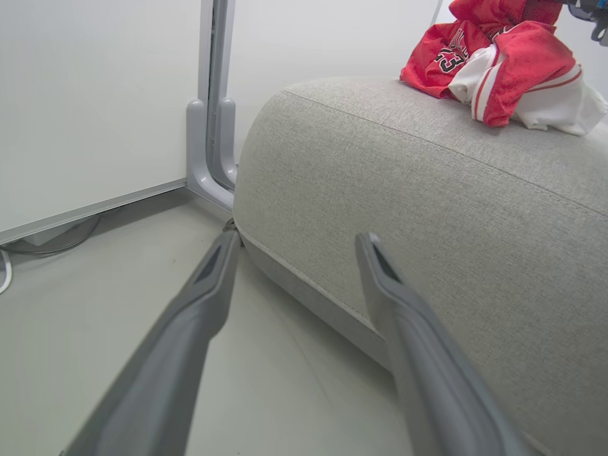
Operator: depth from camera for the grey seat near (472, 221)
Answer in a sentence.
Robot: The range from the camera to the grey seat near (472, 221) is 26.4 centimetres.
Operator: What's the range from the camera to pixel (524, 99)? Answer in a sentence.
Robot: Pixel (524, 99) appears at a camera distance of 28.6 centimetres.
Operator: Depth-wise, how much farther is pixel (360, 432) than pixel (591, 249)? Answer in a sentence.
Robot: The distance from the camera to pixel (360, 432) exceeds that to pixel (591, 249) by 16.3 centimetres.
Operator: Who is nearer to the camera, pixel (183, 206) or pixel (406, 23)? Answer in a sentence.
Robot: Of pixel (183, 206) and pixel (406, 23), the shallower in depth is pixel (183, 206).
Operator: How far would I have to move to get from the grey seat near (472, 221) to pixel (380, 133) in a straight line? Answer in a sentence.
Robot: The 3D distance between the grey seat near (472, 221) and pixel (380, 133) comes to 12.1 centimetres.
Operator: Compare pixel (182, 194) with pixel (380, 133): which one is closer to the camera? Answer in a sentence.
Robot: Comparing pixel (182, 194) with pixel (380, 133), the nearer to the camera is pixel (380, 133).
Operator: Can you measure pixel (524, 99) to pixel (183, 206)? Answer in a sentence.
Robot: Pixel (524, 99) and pixel (183, 206) sit about 63.9 centimetres from each other.
